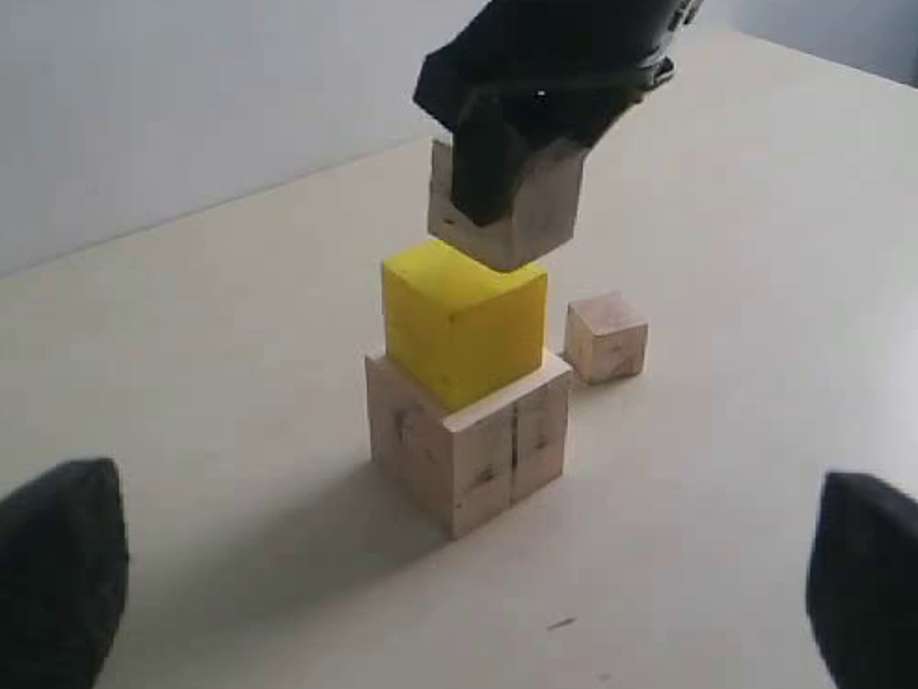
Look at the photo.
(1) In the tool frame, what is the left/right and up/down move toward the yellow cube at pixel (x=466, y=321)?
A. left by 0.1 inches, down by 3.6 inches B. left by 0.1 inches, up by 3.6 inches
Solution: A
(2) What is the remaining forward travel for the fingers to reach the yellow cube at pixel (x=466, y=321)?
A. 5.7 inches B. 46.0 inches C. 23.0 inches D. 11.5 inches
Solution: D
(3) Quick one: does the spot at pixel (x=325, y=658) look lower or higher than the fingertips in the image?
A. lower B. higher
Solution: A
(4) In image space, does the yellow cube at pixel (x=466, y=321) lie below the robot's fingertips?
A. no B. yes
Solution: A
